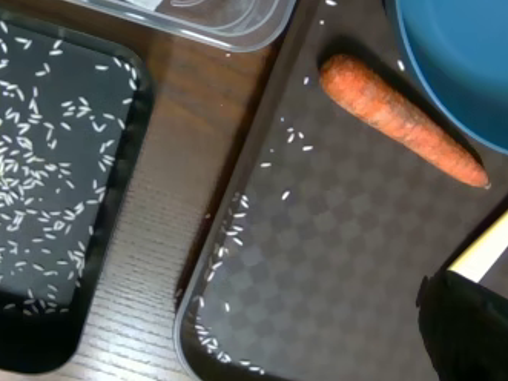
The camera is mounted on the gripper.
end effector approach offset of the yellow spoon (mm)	178
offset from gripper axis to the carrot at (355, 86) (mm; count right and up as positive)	(93, -29)
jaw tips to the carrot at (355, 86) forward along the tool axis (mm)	183
